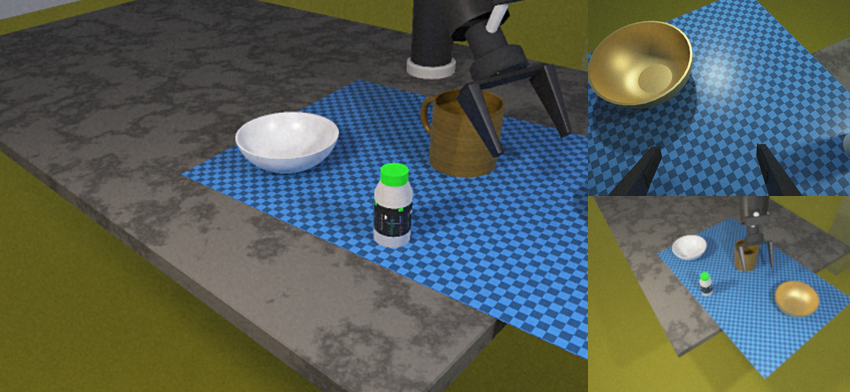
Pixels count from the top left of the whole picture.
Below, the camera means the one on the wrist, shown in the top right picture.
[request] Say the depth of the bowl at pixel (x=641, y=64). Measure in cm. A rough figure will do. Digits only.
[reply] 29
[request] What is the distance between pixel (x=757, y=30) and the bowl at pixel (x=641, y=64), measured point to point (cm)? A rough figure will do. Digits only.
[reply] 22
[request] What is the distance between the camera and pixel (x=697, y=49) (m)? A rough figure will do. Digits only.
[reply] 0.31
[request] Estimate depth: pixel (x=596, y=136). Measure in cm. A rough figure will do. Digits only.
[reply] 25
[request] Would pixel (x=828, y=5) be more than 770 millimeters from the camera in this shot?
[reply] yes
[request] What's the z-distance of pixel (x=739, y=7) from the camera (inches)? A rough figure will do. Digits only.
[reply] 14
